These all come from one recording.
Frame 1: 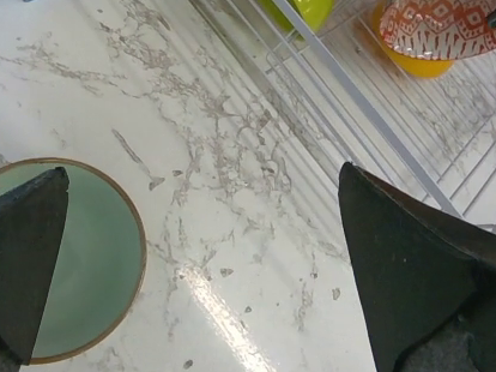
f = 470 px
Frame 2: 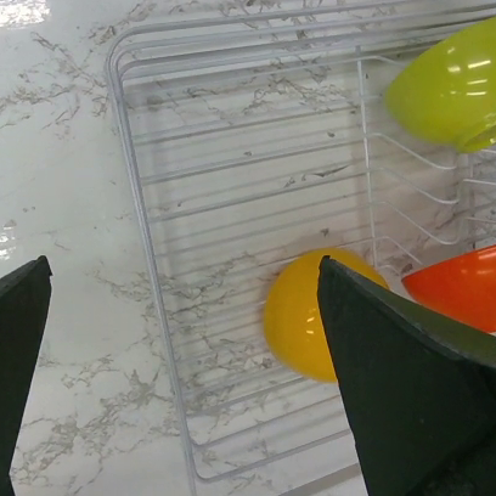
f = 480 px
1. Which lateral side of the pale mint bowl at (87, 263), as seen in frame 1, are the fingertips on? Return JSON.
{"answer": "right"}
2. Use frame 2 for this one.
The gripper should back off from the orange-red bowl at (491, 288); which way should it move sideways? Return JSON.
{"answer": "left"}
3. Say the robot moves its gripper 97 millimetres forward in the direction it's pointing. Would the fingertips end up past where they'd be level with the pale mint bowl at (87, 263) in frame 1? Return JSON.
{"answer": true}
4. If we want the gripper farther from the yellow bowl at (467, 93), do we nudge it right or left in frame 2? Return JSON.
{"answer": "left"}
